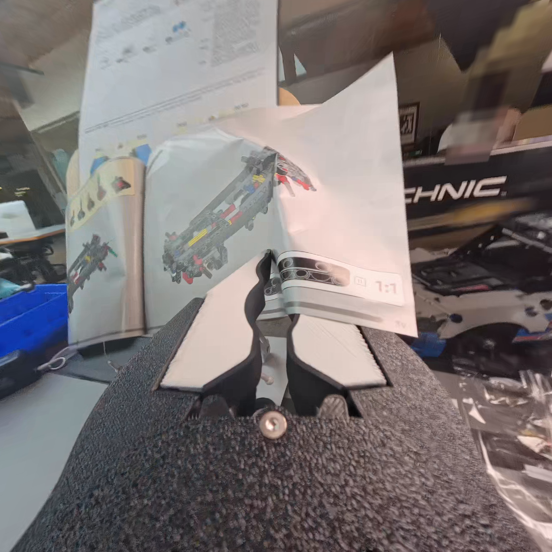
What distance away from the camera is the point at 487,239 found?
213 mm

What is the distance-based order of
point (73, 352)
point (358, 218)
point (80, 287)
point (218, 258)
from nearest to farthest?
point (358, 218), point (218, 258), point (80, 287), point (73, 352)

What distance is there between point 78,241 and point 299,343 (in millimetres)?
319

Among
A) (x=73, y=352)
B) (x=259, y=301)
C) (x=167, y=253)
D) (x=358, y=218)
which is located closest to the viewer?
(x=259, y=301)

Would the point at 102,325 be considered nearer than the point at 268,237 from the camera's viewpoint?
No

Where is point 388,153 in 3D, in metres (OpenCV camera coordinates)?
(0.084, -0.093, 0.174)

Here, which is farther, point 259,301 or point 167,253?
point 167,253

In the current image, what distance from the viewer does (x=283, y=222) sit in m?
0.119

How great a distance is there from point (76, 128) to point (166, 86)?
19.993 ft

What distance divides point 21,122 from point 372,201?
24.400ft

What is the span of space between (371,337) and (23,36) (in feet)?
20.404

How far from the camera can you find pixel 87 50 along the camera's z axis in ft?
11.469

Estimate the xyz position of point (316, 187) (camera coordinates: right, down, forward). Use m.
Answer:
(0.028, -0.061, 0.160)

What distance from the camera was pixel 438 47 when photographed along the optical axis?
2503 millimetres

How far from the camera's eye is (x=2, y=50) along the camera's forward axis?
3650 millimetres

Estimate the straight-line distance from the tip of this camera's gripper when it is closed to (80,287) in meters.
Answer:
0.241

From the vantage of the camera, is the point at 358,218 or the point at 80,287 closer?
the point at 358,218

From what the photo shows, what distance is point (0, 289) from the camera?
177.6 centimetres

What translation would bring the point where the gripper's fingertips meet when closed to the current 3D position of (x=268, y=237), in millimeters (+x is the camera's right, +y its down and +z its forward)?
(-6, -17, 36)

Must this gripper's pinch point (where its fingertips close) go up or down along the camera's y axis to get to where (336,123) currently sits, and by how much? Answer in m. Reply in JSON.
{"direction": "up", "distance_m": 0.113}

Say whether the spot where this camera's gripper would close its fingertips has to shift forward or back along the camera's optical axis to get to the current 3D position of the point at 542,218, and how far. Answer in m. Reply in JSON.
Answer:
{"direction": "forward", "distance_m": 0.038}

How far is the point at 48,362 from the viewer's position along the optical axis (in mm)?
500

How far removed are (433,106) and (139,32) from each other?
11.484 feet

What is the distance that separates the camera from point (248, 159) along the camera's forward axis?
20.3 cm

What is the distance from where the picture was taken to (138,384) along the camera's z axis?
64 mm

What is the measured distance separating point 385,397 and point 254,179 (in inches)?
7.27

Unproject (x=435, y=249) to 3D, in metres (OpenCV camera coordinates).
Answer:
(0.163, -0.027, 0.236)
